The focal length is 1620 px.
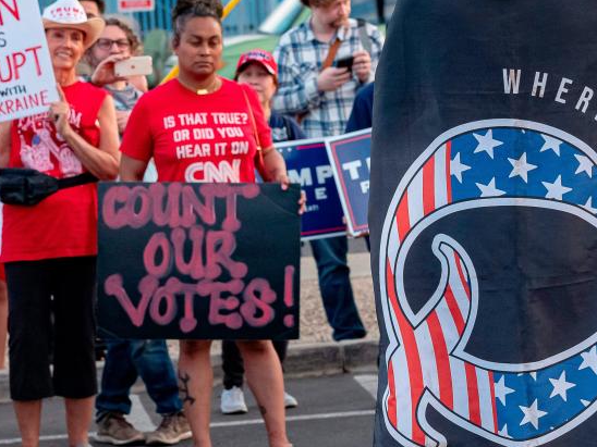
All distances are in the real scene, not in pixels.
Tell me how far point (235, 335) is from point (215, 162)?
0.75m

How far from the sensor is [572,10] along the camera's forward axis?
404 cm

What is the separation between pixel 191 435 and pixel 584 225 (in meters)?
3.79

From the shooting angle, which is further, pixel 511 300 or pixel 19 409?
pixel 19 409

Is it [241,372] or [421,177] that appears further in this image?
[241,372]

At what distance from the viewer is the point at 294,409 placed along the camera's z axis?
8218 millimetres

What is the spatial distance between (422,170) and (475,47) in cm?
34

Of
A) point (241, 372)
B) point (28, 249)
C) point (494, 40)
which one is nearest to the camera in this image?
point (494, 40)

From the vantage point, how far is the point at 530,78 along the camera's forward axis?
13.4 ft

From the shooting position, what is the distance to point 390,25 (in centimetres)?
420

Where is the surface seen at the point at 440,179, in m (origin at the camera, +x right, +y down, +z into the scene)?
(0.36, -0.11, 4.15)

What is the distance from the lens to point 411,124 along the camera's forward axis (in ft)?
13.6

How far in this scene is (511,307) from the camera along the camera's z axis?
4138mm

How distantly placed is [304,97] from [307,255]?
4540 mm

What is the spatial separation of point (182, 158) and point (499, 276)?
2.95 meters

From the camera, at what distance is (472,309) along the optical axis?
417 cm

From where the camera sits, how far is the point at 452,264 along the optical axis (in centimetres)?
416

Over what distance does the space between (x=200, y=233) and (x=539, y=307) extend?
9.80 ft

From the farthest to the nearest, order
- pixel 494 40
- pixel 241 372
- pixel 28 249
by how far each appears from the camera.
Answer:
1. pixel 241 372
2. pixel 28 249
3. pixel 494 40

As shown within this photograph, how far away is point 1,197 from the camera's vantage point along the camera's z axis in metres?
6.83

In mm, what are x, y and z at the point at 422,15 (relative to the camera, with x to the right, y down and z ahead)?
(314, -529, 4101)

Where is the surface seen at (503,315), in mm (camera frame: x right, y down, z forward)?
(525, 237, 4143)

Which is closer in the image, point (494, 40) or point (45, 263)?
point (494, 40)
